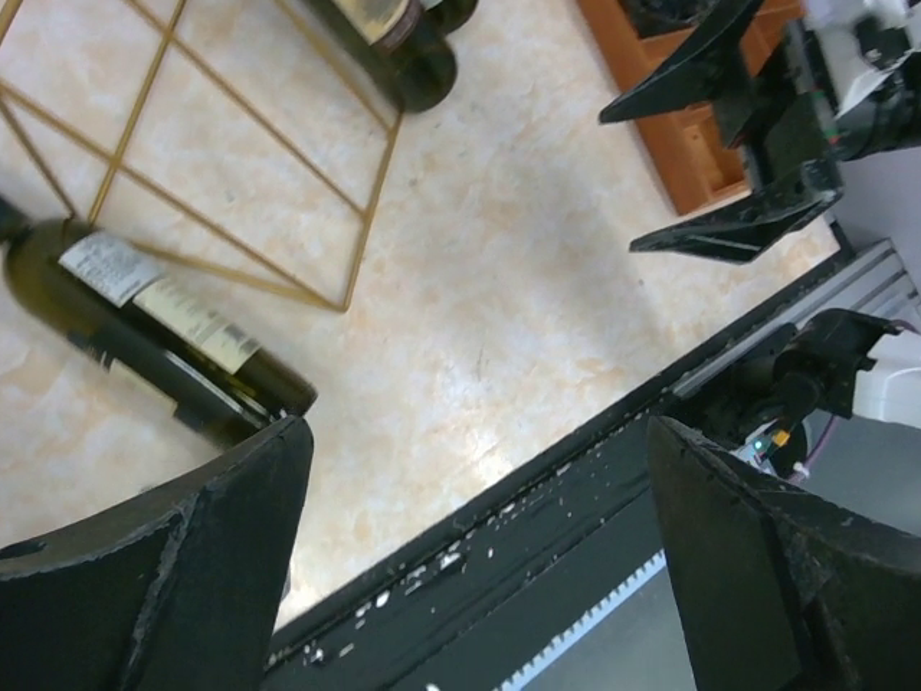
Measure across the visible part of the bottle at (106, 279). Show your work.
Physical size ~ 6.9 cm
Opposite edges: (65, 335), (131, 246)
Apparent size = sqrt((131 - 65)**2 + (335 - 246)**2) = 111 px
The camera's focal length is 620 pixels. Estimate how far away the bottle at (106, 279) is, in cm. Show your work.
Depth = focal length * physical size / apparent size = 620 * 6.9 / 111 = 38.5 cm
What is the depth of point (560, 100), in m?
0.63
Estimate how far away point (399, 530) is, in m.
0.50
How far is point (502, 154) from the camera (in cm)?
59.2
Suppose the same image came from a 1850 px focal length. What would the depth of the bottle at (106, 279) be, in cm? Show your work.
Depth = focal length * physical size / apparent size = 1850 * 6.9 / 111 = 115.0 cm
